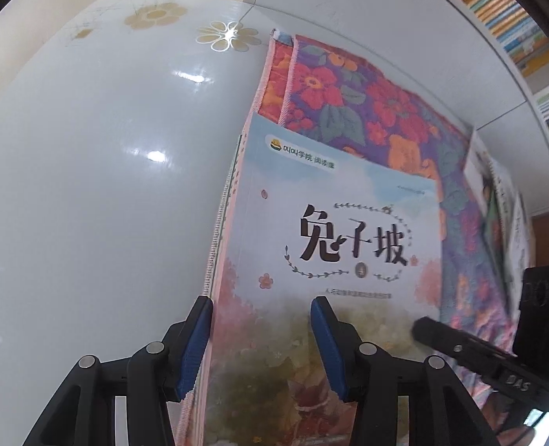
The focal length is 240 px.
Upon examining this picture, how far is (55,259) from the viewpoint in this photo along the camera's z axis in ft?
0.383

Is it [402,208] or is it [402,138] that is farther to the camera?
[402,138]

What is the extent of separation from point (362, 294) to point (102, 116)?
0.241 metres

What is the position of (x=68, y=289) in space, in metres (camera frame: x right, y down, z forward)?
(-0.141, 0.043, 0.115)

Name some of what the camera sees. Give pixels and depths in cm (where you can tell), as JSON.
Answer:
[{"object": "pale-blue book", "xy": [334, 253], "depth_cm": 14.1}, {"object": "flowered cloth", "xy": [346, 108], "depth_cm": 20.8}, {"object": "table", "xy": [79, 198], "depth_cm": 13.3}, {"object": "bookshelf", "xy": [530, 53]}]

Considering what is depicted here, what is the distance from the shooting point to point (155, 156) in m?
0.156

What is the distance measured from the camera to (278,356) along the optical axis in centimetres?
11.2

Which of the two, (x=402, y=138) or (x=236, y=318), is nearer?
(x=236, y=318)

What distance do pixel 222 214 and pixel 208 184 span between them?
0.024 meters

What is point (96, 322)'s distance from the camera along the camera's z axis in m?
0.116

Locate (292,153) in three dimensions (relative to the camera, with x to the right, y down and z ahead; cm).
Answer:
(1.2, -4.4, 15.0)

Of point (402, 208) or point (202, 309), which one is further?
point (402, 208)

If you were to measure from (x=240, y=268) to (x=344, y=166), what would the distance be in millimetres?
104

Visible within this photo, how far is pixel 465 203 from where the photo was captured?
0.248 metres

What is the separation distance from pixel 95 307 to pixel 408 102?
0.395 m

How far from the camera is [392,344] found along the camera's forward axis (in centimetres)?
13.4

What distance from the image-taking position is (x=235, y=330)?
106 millimetres

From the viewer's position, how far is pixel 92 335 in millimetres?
113
